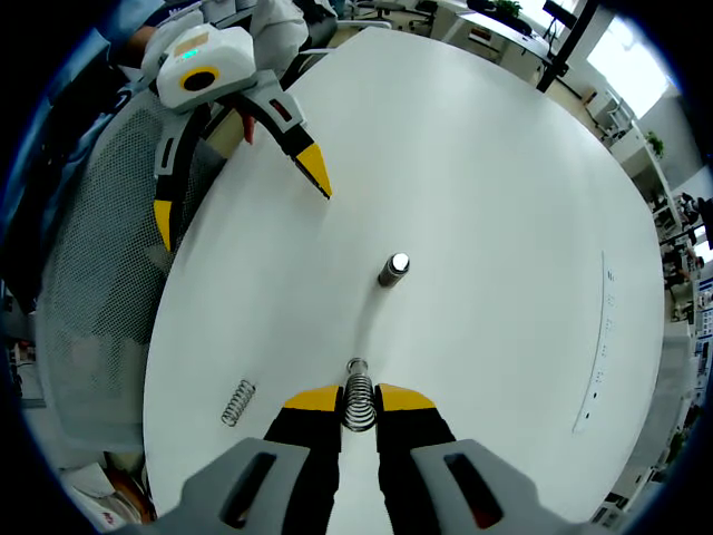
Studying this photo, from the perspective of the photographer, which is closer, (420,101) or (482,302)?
(482,302)

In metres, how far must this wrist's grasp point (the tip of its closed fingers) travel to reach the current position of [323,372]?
0.075

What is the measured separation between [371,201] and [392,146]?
0.081m

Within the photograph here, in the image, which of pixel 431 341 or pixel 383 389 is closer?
pixel 383 389

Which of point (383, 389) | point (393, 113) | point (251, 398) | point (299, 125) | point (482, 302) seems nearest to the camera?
point (383, 389)

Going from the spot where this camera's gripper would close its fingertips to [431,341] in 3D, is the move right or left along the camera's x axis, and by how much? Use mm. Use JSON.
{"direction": "right", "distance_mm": 59}

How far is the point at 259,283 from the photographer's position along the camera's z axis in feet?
0.659

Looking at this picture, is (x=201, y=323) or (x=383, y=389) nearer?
(x=383, y=389)

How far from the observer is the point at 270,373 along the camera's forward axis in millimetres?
185

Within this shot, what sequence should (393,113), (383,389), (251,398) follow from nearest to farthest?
(383,389)
(251,398)
(393,113)

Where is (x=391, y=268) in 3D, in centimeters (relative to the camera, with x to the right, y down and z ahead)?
(2.0, -0.5, 15.2)

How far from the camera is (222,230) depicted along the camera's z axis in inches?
8.25

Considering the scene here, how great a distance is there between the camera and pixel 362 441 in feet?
0.577

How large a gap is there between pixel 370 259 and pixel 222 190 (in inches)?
7.22

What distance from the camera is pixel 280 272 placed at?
0.204 m

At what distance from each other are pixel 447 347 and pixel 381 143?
228 millimetres

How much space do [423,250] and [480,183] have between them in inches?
4.70

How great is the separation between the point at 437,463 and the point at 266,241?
0.700 feet

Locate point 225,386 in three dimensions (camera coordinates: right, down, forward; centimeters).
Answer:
(-12.8, 10.4, 17.9)

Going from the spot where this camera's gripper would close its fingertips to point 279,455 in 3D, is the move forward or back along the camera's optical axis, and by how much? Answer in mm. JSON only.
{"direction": "back", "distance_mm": 77}

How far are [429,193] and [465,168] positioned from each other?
0.218 feet

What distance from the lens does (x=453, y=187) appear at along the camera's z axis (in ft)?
0.757

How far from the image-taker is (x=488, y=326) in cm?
20.2

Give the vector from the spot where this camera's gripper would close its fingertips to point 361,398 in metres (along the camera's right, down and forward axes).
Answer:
(-0.004, -0.005, -0.026)

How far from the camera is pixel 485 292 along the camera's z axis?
209 millimetres

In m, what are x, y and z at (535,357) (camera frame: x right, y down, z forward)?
(0.194, 0.090, 0.197)

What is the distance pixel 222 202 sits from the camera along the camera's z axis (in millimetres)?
216
